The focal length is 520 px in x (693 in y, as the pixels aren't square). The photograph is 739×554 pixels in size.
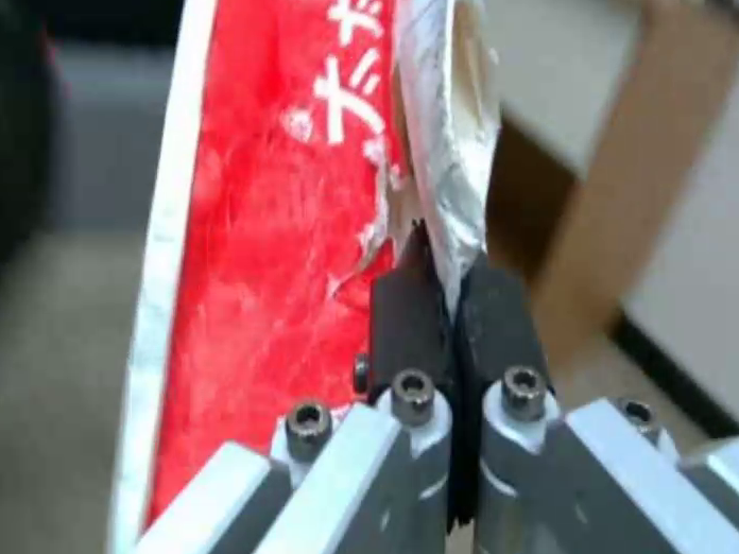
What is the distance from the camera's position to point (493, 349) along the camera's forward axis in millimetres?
105

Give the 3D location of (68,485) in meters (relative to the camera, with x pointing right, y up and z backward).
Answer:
(-0.274, -0.143, -0.484)

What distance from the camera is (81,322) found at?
0.609m

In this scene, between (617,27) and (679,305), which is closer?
(617,27)

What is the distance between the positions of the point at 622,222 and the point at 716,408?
29.2 centimetres

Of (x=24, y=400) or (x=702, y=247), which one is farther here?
(x=702, y=247)

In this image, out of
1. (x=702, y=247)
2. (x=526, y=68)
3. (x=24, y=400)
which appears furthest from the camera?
(x=702, y=247)

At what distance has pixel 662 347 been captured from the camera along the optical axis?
0.843m

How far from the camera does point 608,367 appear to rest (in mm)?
857

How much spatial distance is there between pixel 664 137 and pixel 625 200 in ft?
0.250

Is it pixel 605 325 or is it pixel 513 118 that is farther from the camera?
pixel 605 325

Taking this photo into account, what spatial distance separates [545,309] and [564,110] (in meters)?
0.200

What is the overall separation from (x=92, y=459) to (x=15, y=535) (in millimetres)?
76

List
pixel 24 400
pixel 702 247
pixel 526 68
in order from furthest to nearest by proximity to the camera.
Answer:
pixel 702 247
pixel 526 68
pixel 24 400

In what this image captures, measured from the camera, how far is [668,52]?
56.7cm

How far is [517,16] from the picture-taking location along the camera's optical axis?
0.628 m

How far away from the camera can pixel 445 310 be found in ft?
0.390

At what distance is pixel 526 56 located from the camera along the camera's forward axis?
625mm

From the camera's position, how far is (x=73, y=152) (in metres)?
0.634

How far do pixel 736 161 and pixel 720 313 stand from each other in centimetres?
17.4

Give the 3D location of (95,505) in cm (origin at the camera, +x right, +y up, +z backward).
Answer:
(-24.8, -15.5, -47.9)

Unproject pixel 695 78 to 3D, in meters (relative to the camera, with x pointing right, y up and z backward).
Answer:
(0.416, 0.190, -0.635)

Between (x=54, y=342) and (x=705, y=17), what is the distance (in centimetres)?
78.9
